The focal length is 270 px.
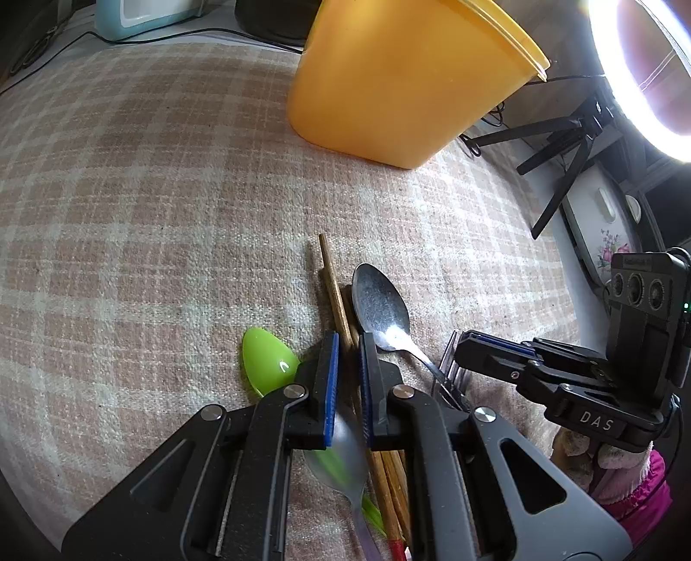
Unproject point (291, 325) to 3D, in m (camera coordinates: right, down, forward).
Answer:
(-0.026, 0.025, 0.123)

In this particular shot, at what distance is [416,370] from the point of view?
14.3 centimetres

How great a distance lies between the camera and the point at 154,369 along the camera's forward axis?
0.088m

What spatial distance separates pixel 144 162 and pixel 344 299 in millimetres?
141

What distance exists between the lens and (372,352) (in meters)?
0.102

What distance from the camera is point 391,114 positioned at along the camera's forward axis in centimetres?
13.9

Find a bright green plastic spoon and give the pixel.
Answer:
[268, 360]

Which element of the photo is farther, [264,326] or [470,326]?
[470,326]

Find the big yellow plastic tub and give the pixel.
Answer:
(402,82)

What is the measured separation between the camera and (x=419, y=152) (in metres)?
0.178

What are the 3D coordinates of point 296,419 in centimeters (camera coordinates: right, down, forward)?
(-1.5, 4.3, 7.0)

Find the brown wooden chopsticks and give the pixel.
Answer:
[335, 285]

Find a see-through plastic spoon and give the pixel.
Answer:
[346,466]

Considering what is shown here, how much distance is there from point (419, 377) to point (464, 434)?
82 millimetres

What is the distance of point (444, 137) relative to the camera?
6.38 inches

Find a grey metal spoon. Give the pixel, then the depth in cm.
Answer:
[380,307], 13.7 cm

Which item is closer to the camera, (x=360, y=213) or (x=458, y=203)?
(x=360, y=213)

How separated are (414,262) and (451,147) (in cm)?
17.7

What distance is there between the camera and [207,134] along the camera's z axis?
13.5 cm

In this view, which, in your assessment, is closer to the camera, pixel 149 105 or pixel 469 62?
pixel 469 62

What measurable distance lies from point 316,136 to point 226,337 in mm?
135

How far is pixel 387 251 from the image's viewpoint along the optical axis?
16.3 cm

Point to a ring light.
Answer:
(639, 74)
